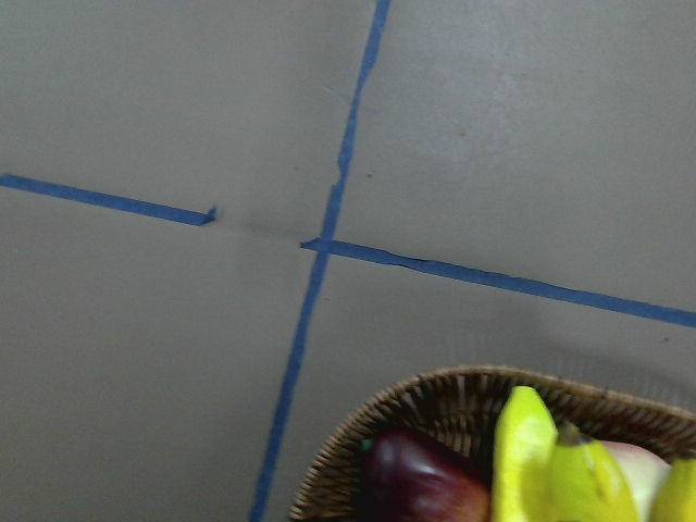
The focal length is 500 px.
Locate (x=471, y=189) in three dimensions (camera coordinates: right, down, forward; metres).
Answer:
(0.088, -0.050, 0.363)

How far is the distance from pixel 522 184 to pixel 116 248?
0.301m

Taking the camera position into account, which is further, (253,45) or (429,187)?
(253,45)

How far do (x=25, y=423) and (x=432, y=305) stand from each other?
0.303 m

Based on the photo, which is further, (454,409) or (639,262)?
(639,262)

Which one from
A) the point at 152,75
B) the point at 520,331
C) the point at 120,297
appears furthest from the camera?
the point at 152,75

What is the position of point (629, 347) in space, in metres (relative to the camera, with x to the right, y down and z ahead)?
(0.189, 0.060, 0.340)

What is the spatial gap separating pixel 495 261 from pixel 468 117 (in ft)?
0.355

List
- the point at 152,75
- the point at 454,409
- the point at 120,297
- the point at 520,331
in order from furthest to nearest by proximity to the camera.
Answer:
the point at 152,75 → the point at 120,297 → the point at 520,331 → the point at 454,409

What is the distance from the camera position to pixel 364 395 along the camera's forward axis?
0.346 m

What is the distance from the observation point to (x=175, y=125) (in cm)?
38.5

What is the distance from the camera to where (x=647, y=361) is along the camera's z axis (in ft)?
1.109

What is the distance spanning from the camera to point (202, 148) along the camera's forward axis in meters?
0.381

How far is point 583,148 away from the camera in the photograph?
0.362m

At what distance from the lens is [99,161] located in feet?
1.264

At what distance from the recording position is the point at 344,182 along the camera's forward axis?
1.214ft

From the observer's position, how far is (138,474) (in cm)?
34.9

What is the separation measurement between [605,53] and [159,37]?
341 millimetres

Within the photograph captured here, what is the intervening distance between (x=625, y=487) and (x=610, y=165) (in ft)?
0.739

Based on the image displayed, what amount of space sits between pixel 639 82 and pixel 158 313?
39.0 cm

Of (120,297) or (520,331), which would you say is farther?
(120,297)

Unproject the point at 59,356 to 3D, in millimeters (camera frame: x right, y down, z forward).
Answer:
(-211, 70, 365)

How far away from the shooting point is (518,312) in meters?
0.348
